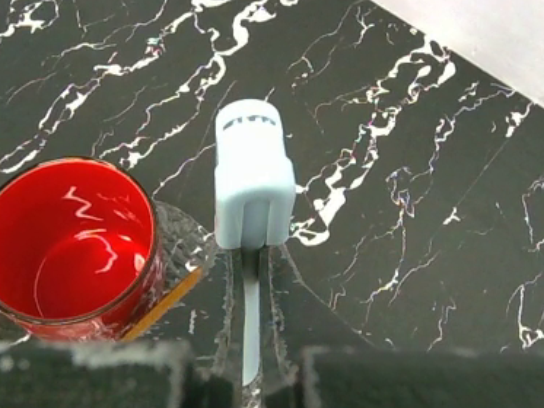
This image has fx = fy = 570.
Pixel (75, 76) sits 42.4 centimeters from the camera.
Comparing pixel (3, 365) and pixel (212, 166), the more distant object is pixel (212, 166).
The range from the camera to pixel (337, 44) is 45.9 centimeters.
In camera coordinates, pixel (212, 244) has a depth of 37.3 centimeters.
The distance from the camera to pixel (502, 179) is 41.4 centimeters.
